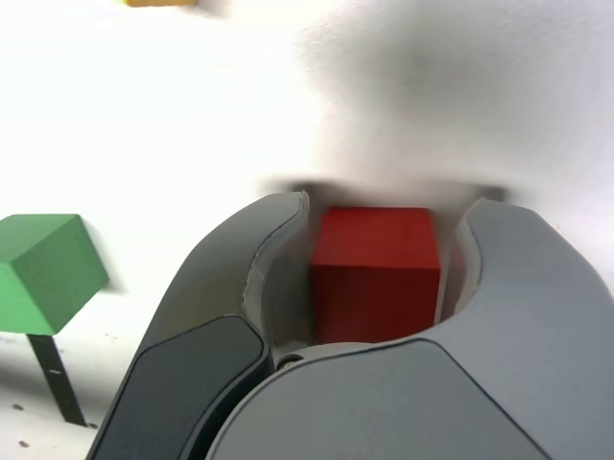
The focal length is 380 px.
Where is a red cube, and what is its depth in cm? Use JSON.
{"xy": [374, 274], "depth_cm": 11.5}
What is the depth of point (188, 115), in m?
0.140
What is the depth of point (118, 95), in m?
0.140
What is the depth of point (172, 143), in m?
0.147
